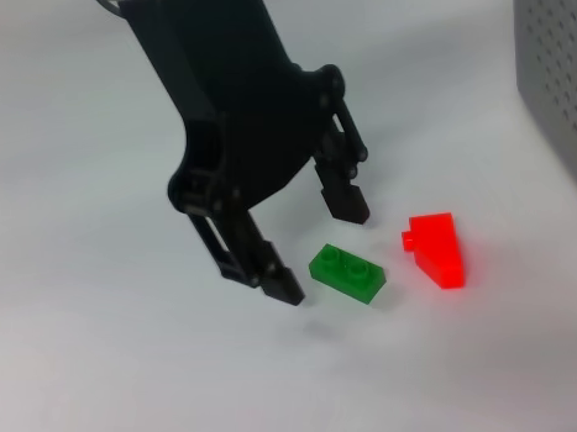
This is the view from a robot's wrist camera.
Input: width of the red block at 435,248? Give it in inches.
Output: 0.8in
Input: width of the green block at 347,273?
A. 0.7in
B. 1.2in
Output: A.
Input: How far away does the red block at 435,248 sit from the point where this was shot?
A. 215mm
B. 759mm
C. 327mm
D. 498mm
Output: C.
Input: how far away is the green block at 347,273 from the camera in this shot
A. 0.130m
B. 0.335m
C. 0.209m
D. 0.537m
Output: B.
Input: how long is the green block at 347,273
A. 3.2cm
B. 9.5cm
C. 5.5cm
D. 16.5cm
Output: A.
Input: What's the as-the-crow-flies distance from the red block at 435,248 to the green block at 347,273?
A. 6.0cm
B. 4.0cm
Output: B.
